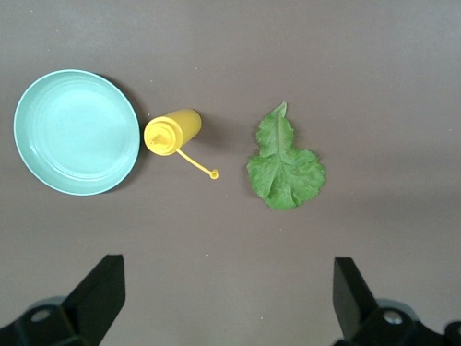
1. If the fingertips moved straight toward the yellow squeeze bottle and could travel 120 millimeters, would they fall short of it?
yep
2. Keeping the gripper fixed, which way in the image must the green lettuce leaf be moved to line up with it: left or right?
left
